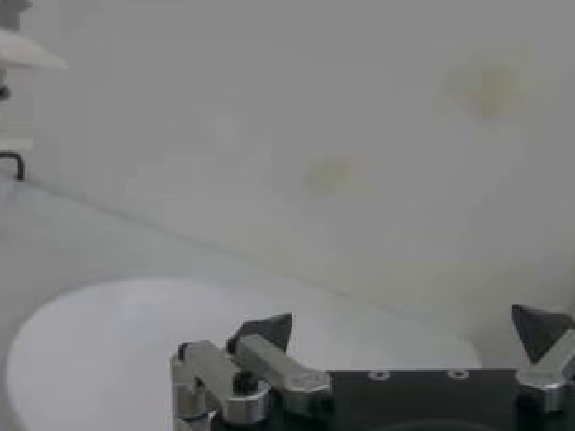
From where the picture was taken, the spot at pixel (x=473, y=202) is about 27.3 inches away.
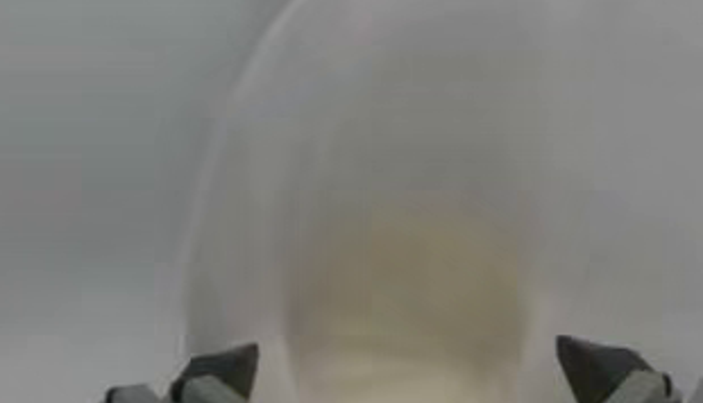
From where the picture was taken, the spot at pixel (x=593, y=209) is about 10.3 inches away.
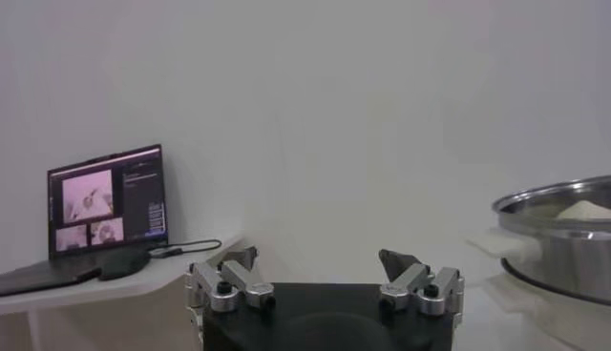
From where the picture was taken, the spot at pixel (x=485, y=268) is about 26.1 inches away.
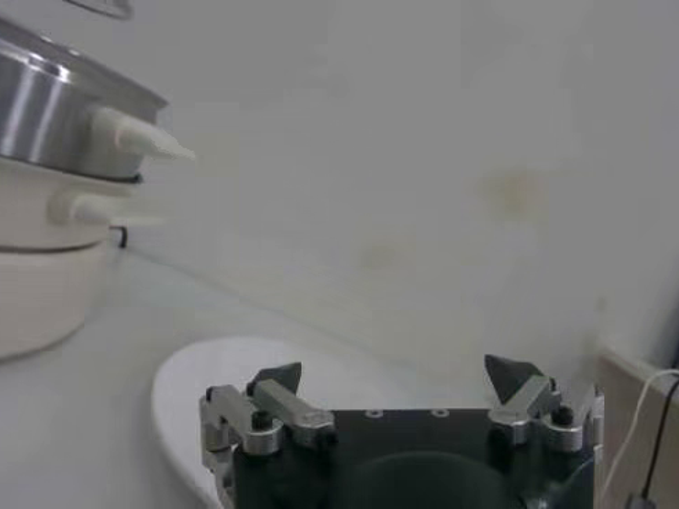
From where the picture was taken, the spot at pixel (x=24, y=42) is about 10.9 inches away.
